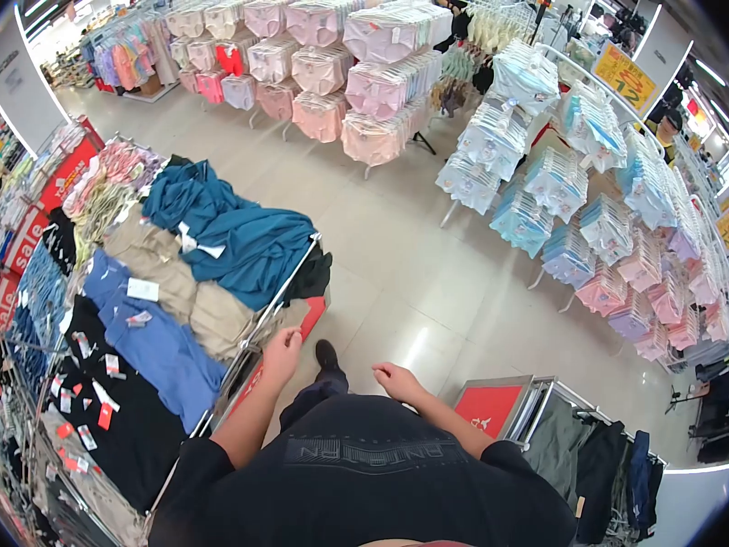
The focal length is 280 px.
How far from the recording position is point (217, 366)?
67.4 centimetres

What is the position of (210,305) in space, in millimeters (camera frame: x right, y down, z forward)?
(-457, 96, 742)

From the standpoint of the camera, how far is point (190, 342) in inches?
26.91

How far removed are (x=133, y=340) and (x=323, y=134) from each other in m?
1.647

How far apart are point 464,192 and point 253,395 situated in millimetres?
1457

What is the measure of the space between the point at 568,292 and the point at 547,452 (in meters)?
1.565

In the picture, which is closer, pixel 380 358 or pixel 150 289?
pixel 150 289

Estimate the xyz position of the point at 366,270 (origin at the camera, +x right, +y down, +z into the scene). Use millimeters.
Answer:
(14, -19, 1808)

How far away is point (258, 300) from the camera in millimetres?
788

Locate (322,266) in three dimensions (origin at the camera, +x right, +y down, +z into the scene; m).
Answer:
(-0.128, -0.021, 0.858)

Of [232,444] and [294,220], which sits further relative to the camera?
[294,220]

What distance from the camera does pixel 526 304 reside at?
1.766 m

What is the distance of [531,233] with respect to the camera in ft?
4.415

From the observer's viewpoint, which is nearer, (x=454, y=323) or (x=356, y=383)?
(x=356, y=383)

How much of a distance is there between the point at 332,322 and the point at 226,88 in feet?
6.569

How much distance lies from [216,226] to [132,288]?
1.158ft

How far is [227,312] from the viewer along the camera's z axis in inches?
29.16

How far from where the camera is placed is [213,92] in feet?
5.928

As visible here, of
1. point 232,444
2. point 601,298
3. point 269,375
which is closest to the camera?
point 232,444

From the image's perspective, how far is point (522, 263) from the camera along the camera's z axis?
6.154 feet

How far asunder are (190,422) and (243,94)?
2240mm

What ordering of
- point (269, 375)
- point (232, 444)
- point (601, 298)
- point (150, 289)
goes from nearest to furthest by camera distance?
point (232, 444) < point (269, 375) < point (150, 289) < point (601, 298)

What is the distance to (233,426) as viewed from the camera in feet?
1.279
